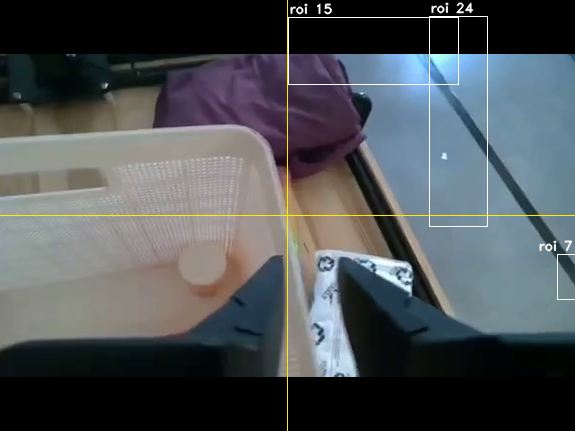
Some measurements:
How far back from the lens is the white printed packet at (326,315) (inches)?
12.9 inches.
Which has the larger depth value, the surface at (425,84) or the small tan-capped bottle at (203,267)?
The surface at (425,84).
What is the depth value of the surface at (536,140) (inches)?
72.0 inches.
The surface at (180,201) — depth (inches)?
10.5 inches.
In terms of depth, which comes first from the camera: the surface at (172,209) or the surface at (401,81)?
The surface at (172,209).
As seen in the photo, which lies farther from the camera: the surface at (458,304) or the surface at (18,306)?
The surface at (458,304).
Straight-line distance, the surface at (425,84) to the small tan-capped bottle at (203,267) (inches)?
80.5 inches.
